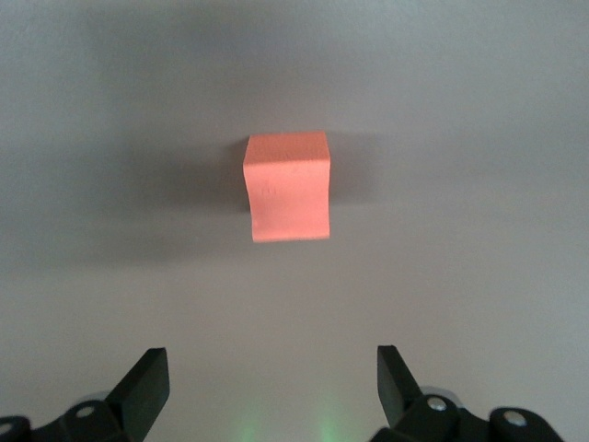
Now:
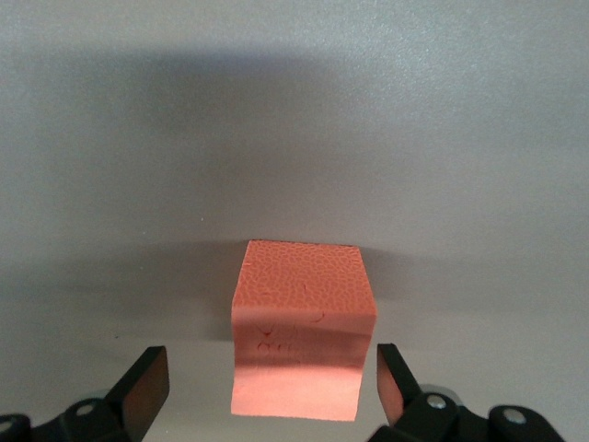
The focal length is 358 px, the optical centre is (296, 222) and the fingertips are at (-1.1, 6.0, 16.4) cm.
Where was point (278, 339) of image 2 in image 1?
[273, 185]
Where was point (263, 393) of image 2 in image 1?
[270, 223]
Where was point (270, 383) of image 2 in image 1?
[273, 216]
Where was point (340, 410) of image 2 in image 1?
[319, 228]
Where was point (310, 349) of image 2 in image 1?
[293, 189]
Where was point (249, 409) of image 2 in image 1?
[264, 235]
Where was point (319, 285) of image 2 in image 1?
[296, 151]
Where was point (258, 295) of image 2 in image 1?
[258, 159]
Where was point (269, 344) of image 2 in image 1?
[268, 189]
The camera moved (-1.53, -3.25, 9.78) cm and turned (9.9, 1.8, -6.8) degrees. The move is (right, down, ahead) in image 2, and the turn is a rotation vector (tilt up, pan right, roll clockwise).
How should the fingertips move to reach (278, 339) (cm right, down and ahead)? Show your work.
Same point in image 1: (273, 185)
Lens distortion: small
Corrected for the turn = (273, 185) rotated by (-9.9, -1.8, 6.8) degrees = (263, 244)
Shift in y = 244 − 339 = -95 px
Pixels from centre = 244 − 222 = 22 px
Depth = (focal length × move down − pixels from centre × move ahead) ÷ shift = (358 × (-3.25) − 22 × 9.78) ÷ (-95) = (-1163.5 − 215.16) ÷ (-95) = -1378.66 ÷ (-95) = 14.5 cm
Right of the camera = (x − centre x) × depth ÷ focal length = (278 − 296) × 14.5 ÷ 358 = -0.7 cm
Down from the camera = (y − centre y) × depth ÷ focal length = (339 − 222) × 14.5 ÷ 358 = 4.7 cm
From the fingertips = (right, down, depth) − fingertips = (-0.7, 4.7, 14.5) − (-1.1, 6.0, 16.4) = (0.4, -1.3, -1.9) cm
Between the fingers? maybe
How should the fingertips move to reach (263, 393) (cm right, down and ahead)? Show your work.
Same point in image 1: (270, 223)
Lens distortion: small
Corrected for the turn = (270, 223) rotated by (-9.9, -1.8, 6.8) degrees = (255, 282)
Shift in y = 282 − 393 = -111 px
Pixels from centre = 282 − 222 = 60 px
Depth = (focal length × move down − pixels from centre × move ahead) ÷ shift = (358 × (-3.25) − 60 × 9.78) ÷ (-111) = (-1163.5 − 586.8) ÷ (-111) = -1750.3 ÷ (-111) = 15.8 cm
Right of the camera = (x − centre x) × depth ÷ focal length = (263 − 296) × 15.8 ÷ 358 = -1.5 cm
Down from the camera = (y − centre y) × depth ÷ focal length = (393 − 222) × 15.8 ÷ 358 = 7.5 cm
From the fingertips = (right, down, depth) − fingertips = (-1.5, 7.5, 15.8) − (-1.1, 6.0, 16.4) = (-0.4, 1.5, -0.6) cm
Between the fingers? maybe
